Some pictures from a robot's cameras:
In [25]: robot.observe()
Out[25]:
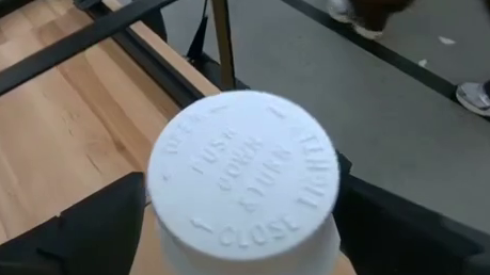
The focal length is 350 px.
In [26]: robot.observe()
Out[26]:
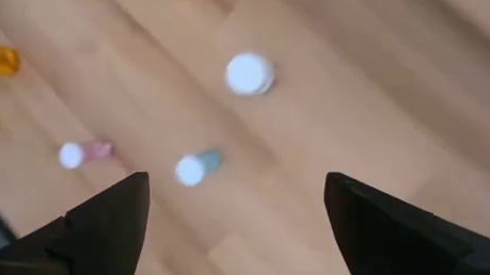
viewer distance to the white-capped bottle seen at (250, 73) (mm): 281
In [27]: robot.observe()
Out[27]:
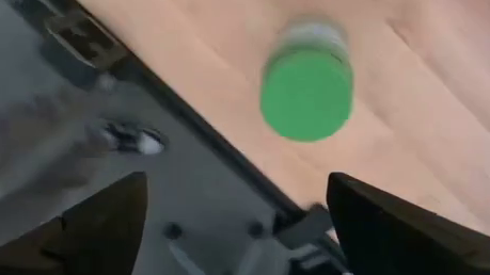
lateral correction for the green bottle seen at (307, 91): right
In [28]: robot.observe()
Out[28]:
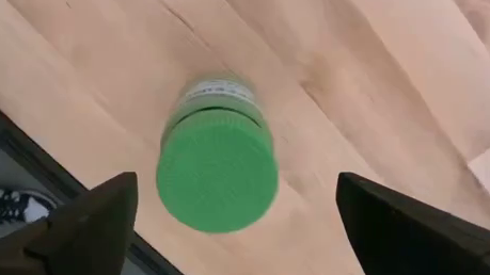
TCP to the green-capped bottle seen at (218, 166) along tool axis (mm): 13
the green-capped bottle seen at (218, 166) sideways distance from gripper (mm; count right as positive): -7
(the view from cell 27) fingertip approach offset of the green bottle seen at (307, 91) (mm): 61
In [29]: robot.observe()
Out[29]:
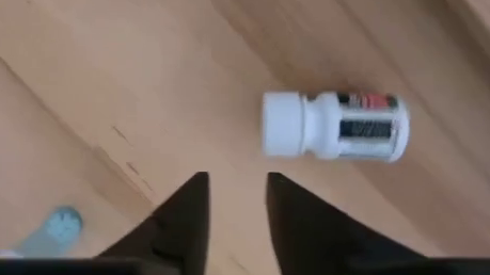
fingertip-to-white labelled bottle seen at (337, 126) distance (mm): 77
